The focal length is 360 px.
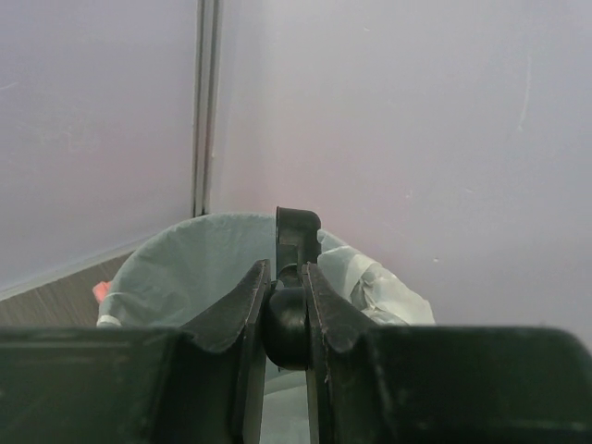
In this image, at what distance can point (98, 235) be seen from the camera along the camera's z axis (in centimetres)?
67.9

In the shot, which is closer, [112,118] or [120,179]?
[112,118]

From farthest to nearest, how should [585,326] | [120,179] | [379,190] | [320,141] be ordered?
[120,179], [320,141], [379,190], [585,326]

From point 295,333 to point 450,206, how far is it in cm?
37.2

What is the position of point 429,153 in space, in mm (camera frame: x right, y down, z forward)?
(160, -84, 417)

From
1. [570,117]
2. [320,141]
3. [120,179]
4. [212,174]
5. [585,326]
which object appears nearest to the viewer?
[570,117]

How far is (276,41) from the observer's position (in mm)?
519

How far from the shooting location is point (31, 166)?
532 mm

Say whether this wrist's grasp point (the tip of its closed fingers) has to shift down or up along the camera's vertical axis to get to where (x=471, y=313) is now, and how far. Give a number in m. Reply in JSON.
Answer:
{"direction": "down", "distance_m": 0.090}

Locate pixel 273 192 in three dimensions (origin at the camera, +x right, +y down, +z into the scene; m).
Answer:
(-0.031, -0.059, 0.640)

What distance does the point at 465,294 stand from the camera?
44.4 centimetres

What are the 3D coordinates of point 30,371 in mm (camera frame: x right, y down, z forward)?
(-23, 13, 32)

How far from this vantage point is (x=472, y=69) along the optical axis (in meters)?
0.360

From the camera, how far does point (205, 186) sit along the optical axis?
77.5 centimetres

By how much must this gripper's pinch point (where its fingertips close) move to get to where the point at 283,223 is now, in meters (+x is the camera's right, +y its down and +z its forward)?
(-0.002, -0.020, 0.066)

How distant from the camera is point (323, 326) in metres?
0.082

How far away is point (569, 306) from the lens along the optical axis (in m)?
0.367

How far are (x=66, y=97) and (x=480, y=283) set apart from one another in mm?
607

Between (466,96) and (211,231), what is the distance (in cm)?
29.5

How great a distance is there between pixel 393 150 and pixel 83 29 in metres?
0.441

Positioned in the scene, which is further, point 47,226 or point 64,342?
point 47,226

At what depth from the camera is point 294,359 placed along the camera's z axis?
0.336 ft

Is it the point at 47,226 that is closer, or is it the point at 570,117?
the point at 570,117

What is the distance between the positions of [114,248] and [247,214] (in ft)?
1.424

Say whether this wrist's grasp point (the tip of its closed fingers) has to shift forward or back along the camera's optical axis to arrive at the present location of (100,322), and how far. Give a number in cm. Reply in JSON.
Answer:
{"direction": "forward", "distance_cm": 10.6}

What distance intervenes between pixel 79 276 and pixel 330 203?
1.447ft

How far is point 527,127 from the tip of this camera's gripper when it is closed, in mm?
319
